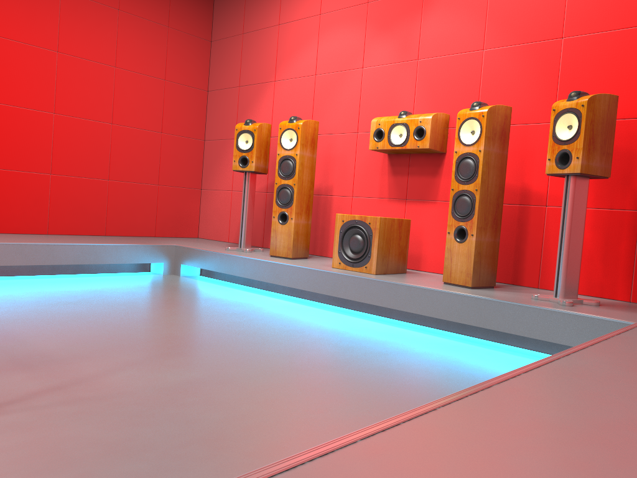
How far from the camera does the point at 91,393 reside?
66.6 inches

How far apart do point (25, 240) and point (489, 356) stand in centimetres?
321

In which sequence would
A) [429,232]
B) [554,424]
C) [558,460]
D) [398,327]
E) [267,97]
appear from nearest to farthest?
[558,460] < [554,424] < [398,327] < [429,232] < [267,97]

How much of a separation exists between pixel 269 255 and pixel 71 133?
2030 millimetres

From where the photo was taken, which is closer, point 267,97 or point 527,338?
point 527,338

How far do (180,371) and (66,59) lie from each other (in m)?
3.62

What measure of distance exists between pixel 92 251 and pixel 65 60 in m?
1.70

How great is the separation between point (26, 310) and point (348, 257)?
1.86m

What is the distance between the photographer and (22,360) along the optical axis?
1964mm

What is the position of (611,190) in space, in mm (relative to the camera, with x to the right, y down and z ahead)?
(1638, -273, 3081)

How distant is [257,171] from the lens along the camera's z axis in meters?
4.39

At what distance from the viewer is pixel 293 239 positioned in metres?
4.02

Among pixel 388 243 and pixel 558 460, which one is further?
pixel 388 243

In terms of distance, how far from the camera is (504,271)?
349cm

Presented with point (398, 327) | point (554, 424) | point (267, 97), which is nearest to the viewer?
point (554, 424)

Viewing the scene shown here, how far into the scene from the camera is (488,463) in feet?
2.72

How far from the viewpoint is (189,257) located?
444 centimetres

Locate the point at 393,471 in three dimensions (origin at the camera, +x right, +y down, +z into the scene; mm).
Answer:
(106, 328, 779)

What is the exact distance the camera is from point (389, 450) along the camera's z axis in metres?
0.85

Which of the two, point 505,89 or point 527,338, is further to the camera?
point 505,89

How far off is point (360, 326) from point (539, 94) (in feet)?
5.87

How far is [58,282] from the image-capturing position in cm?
372

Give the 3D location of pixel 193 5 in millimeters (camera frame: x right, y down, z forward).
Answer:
(-1229, -2290, 5408)
